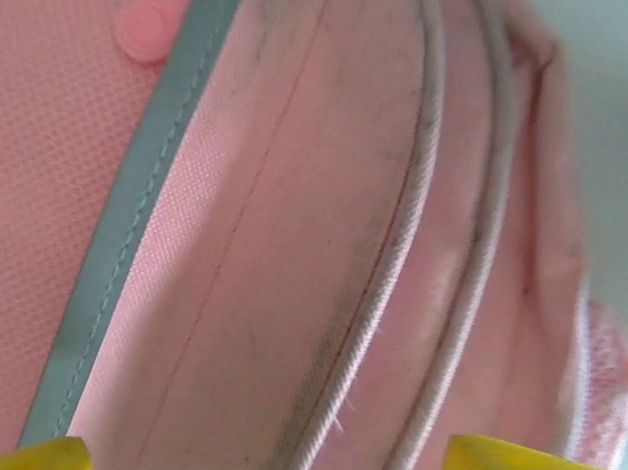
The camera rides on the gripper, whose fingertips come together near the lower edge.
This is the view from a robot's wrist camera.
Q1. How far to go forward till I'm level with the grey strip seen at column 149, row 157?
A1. Estimated 3.5 cm.

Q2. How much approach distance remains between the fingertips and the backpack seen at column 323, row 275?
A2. That'd be 3.1 cm.

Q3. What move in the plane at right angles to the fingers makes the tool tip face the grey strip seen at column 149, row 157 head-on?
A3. 2.4 cm to the left and 4.7 cm up.

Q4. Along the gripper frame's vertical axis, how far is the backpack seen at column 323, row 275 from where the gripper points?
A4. Looks like 2.2 cm up.

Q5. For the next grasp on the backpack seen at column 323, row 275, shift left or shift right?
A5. For the backpack seen at column 323, row 275, it's right.

